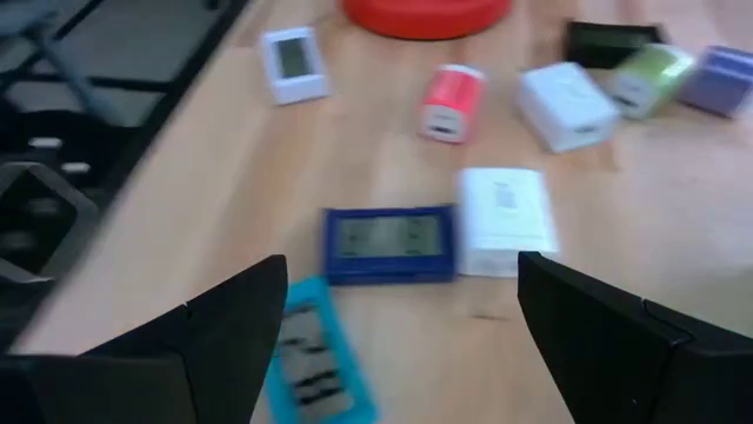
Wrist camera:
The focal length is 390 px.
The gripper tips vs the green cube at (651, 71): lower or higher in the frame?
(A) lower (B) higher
A
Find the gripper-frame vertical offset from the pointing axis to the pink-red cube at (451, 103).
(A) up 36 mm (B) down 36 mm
A
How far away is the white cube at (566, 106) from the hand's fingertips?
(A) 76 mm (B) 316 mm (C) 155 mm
C
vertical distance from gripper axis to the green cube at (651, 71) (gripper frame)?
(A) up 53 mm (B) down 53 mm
A
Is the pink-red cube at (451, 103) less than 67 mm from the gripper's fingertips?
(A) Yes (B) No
B
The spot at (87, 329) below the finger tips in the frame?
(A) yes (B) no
A
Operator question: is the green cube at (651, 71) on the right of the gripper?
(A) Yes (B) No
A
